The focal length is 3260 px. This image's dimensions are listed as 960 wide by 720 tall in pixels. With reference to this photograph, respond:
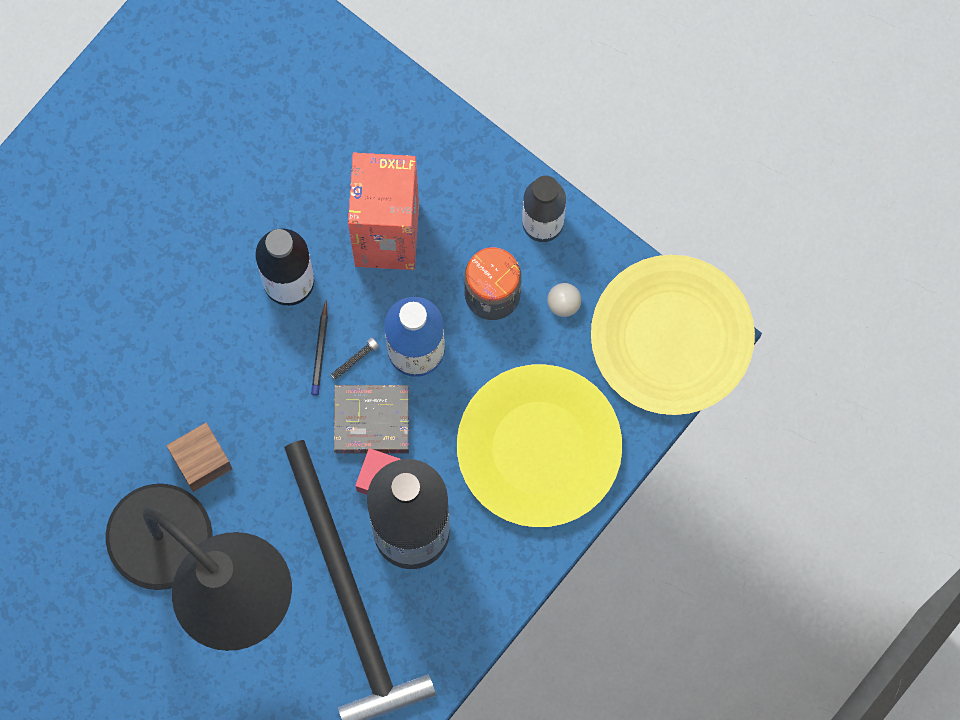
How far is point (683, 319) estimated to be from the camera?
12.504 ft

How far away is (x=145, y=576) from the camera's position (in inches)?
147.06

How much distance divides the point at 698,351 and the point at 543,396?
0.189 meters

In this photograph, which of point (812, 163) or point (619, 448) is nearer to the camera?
point (619, 448)

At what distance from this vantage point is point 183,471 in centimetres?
372.4

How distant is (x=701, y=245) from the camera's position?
4675 millimetres

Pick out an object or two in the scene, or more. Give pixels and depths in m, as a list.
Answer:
- bolt (355,358): 3.794 m
- ball (564,300): 3.780 m

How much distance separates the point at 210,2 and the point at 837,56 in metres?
1.188

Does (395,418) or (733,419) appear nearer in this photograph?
(395,418)

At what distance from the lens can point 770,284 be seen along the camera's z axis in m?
4.663

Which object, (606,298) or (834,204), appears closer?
(606,298)

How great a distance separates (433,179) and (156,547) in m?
0.544

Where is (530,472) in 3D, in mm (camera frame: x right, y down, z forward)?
(58, 130, 3774)

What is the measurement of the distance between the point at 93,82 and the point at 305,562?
2.070 feet

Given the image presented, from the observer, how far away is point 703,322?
3.810 metres

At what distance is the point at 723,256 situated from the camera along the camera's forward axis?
4.672m

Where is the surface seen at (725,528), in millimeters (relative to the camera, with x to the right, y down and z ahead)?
(346, 237, 4591)

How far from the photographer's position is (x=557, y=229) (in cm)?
379.8
